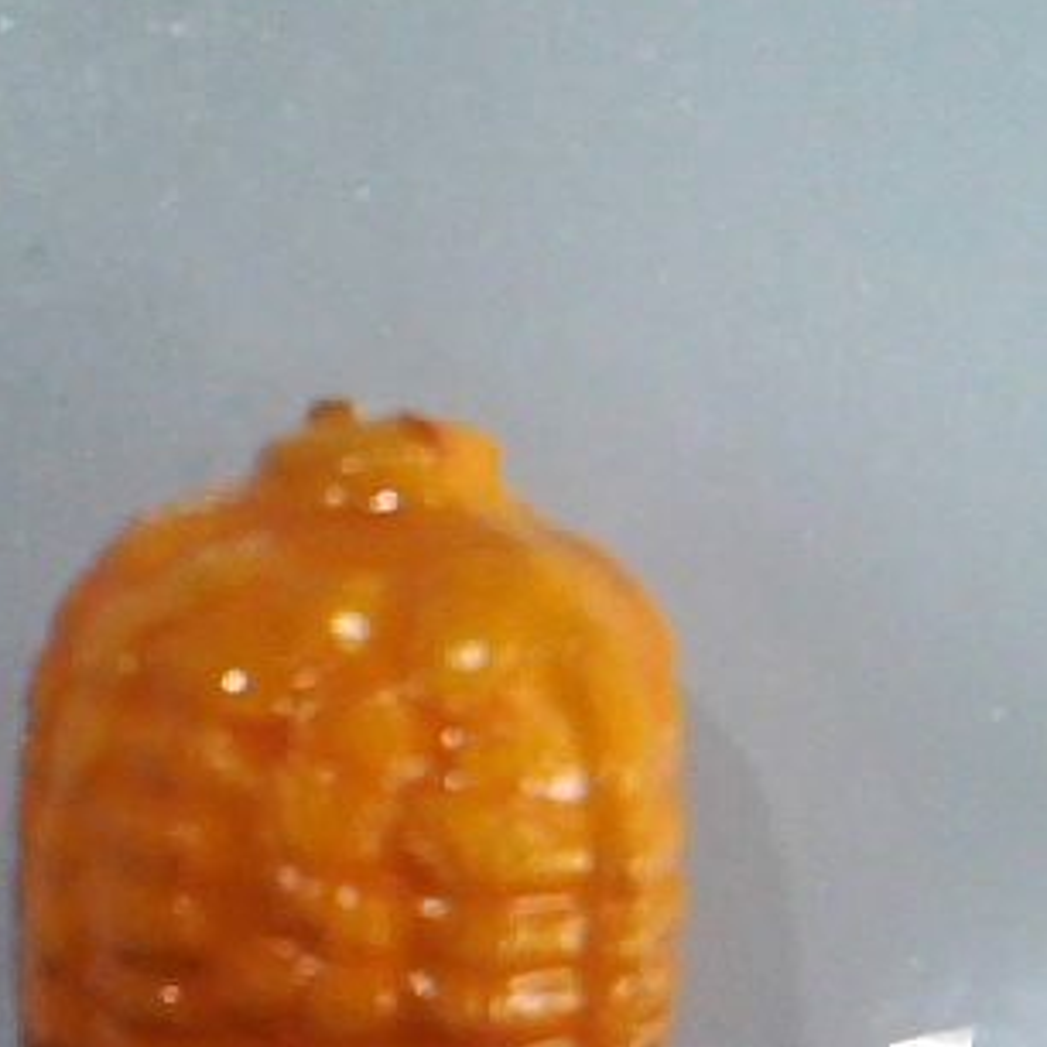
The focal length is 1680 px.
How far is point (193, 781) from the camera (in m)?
0.093
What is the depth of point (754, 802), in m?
0.136
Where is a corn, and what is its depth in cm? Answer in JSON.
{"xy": [350, 785], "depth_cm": 9.2}
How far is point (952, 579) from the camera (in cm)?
13.1
